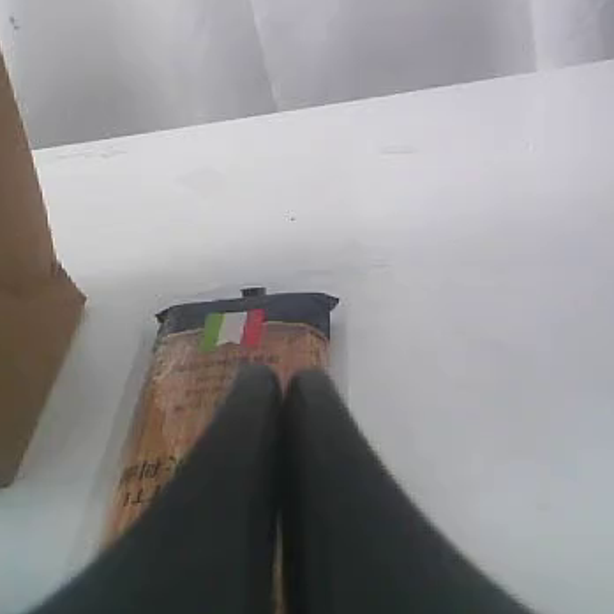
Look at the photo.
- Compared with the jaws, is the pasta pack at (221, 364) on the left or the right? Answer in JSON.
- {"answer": "left"}
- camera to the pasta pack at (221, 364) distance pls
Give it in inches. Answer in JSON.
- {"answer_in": 16.4}
